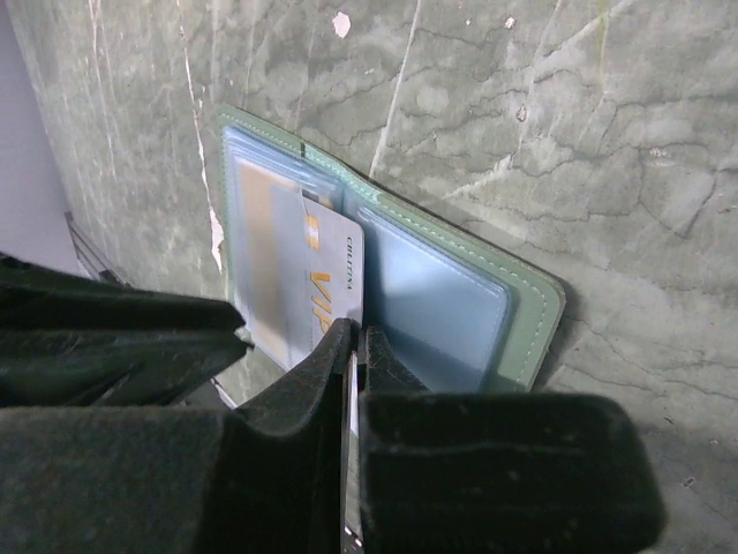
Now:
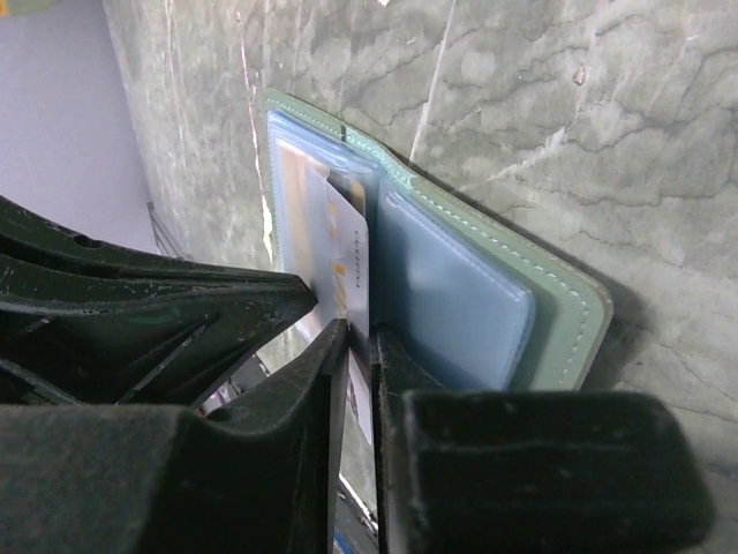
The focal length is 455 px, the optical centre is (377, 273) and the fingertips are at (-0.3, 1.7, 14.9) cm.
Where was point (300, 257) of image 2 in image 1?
[262, 267]
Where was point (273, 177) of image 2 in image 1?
[228, 190]
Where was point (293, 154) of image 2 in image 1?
[256, 170]
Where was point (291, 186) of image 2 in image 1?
[253, 200]
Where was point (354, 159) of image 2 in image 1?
[317, 176]
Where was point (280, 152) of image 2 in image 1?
[240, 168]
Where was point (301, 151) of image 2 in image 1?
[264, 168]
